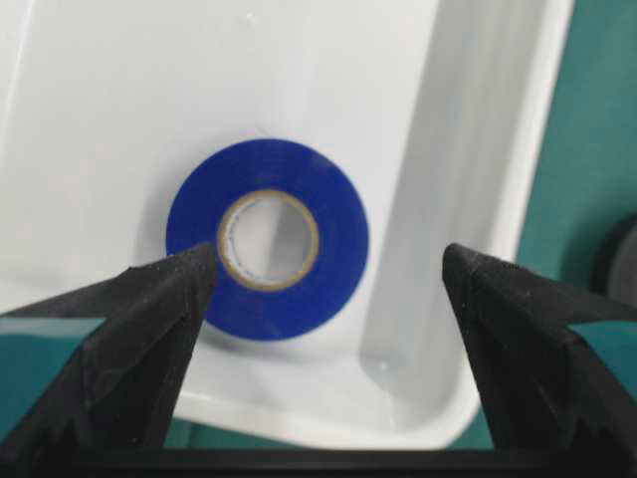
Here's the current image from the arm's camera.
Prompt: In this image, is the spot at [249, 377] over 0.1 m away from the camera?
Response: yes

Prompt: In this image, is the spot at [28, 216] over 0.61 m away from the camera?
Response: no

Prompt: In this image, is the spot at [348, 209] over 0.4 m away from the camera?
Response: no

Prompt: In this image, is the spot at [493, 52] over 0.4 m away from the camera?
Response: no

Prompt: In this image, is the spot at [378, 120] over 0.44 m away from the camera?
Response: no

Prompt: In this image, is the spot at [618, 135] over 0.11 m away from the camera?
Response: yes

